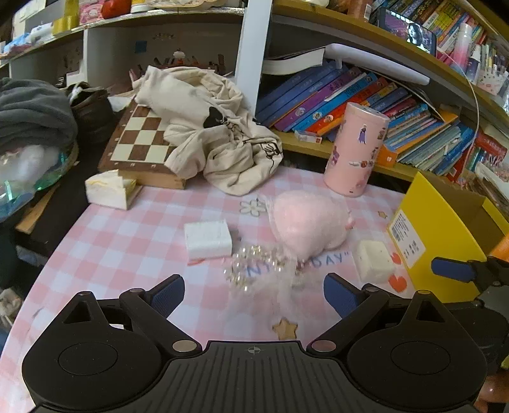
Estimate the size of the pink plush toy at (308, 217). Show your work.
Actual size: about 7.8 cm
Edge pixels: (297, 190), (323, 250)
Size in the image = sqrt((323 - 297)^2 + (250 - 190)^2) = 65 px
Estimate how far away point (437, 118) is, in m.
0.439
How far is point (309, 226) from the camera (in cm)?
25.1
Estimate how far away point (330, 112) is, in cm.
47.7
